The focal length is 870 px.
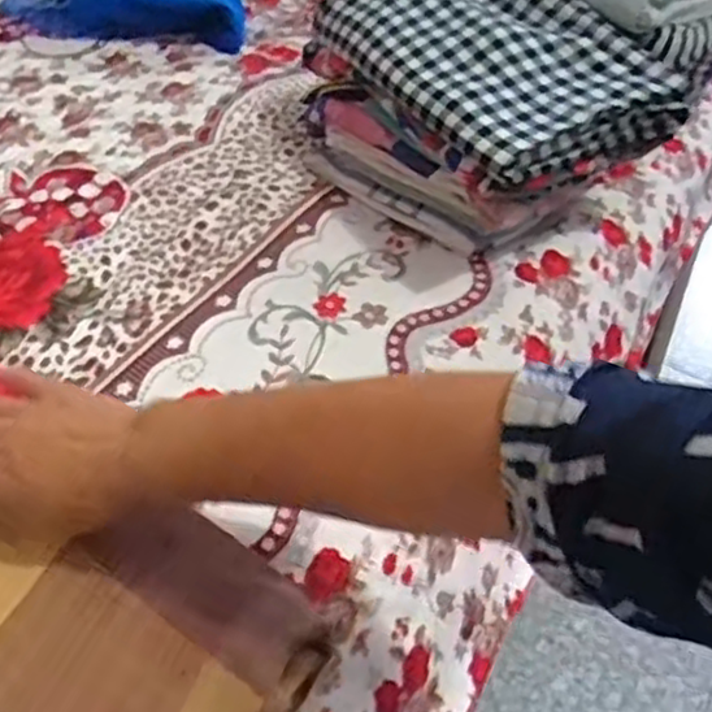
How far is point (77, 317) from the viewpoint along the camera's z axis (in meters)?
0.613

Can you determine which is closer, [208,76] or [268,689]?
[268,689]

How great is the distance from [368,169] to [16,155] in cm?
31.4

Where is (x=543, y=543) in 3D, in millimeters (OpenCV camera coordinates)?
(74, 73, 345)

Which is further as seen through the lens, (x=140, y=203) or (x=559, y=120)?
(x=140, y=203)

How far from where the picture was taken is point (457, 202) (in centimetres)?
62.2

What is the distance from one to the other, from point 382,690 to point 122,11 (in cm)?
72.3

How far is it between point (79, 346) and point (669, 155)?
499 mm

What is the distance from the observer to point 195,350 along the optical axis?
23.05 inches

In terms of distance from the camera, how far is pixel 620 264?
65.3 cm

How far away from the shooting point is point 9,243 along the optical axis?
0.671 m

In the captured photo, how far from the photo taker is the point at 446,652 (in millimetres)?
512

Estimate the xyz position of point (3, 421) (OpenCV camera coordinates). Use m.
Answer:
(-0.189, 0.035, 0.472)

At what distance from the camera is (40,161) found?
742 millimetres

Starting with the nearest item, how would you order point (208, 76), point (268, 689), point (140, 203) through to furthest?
point (268, 689)
point (140, 203)
point (208, 76)

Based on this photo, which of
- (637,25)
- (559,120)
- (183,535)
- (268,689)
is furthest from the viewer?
(637,25)

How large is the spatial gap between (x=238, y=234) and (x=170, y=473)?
0.993 feet

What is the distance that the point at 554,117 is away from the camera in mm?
564

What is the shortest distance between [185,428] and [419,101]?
30.9 cm

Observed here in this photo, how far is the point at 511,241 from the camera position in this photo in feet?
2.075

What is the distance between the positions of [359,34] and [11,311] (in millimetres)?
329

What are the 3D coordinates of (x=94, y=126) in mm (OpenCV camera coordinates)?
(-238, -209, 779)
